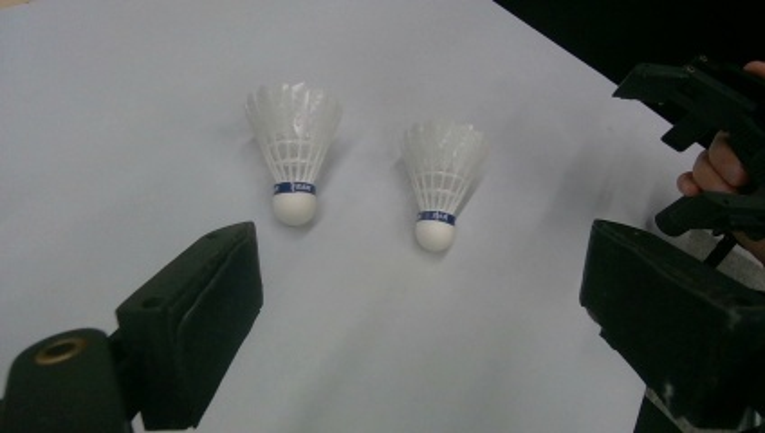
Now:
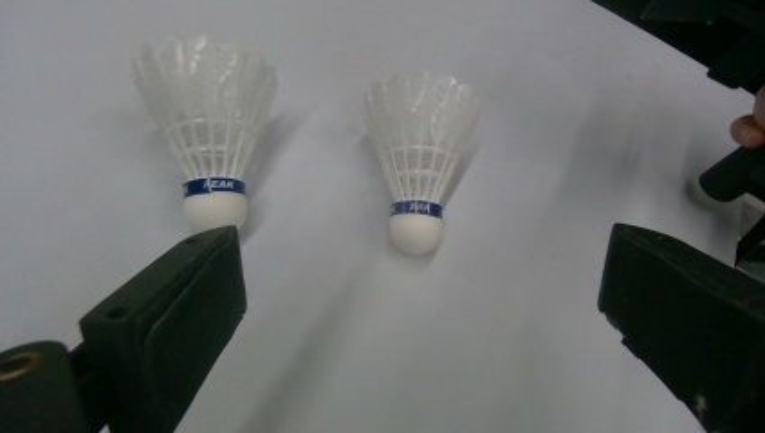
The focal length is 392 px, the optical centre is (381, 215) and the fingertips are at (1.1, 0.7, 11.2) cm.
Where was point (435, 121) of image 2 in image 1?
[456, 156]
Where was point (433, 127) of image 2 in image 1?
[454, 159]
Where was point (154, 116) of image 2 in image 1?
[256, 134]
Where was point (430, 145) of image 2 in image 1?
[451, 172]
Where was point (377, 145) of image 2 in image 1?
[411, 168]
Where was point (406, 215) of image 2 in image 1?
[429, 221]
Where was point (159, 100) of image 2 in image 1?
[266, 124]
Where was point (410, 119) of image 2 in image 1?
[438, 153]
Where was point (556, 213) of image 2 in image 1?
[542, 232]
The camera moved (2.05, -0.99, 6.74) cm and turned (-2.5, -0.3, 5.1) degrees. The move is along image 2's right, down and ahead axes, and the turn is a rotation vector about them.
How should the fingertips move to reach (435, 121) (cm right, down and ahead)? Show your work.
Same point in image 1: (456, 156)
Lens distortion: small
With the camera's turn undone = (456, 156) rotated by (2.5, 0.3, -5.1) degrees = (452, 132)
Parallax in x = 452 - 435 = 17 px
Pixels from centre = 452 - 381 = 71 px
Depth = (focal length * move right - pixels from centre * move ahead) / parallax = (392 * 2.05 - 71 * 6.74) / 17 = (803.6 - 478.54) / 17 = 325.06 / 17 = 19.1 cm
Right of the camera = (x - centre x) * depth / focal length = (435 - 381) * 19.1 / 392 = 2.6 cm
Down from the camera = (y - centre y) * depth / focal length = (121 - 215) * 19.1 / 392 = -4.6 cm
Offset = (right, down, depth) - fingertips = (2.6, -4.6, 19.1) - (1.1, 0.7, 11.2) = (1.5, -5.3, 7.9) cm
If I closed now, would that point be between the fingertips? no
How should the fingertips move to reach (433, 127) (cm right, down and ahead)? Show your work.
Same point in image 1: (454, 159)
Lens distortion: small
With the camera's turn undone = (454, 159) rotated by (2.5, 0.3, -5.1) degrees = (451, 135)
Parallax in x = 451 - 433 = 18 px
Pixels from centre = 451 - 381 = 70 px
Depth = (focal length * move right - pixels from centre * move ahead) / parallax = (392 * 2.05 - 70 * 6.74) / 18 = (803.6 - 471.8) / 18 = 331.8 / 18 = 18.4 cm
Right of the camera = (x - centre x) * depth / focal length = (433 - 381) * 18.4 / 392 = 2.4 cm
Down from the camera = (y - centre y) * depth / focal length = (127 - 215) * 18.4 / 392 = -4.1 cm
Offset = (right, down, depth) - fingertips = (2.4, -4.1, 18.4) - (1.1, 0.7, 11.2) = (1.3, -4.8, 7.2) cm
If I closed now, would that point be between the fingertips? no
